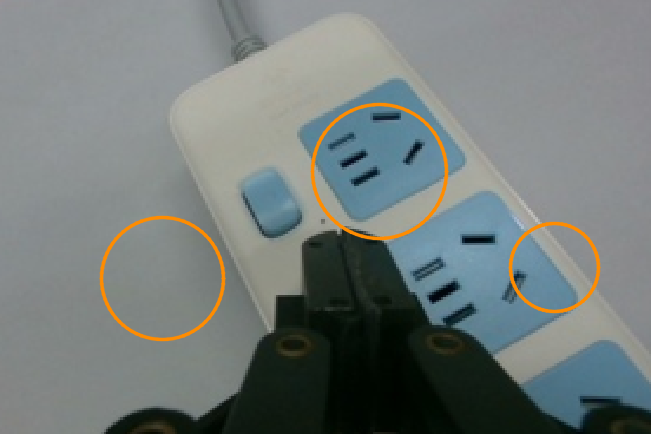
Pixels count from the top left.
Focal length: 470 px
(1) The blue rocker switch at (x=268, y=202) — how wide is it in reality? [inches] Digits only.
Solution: 0.5
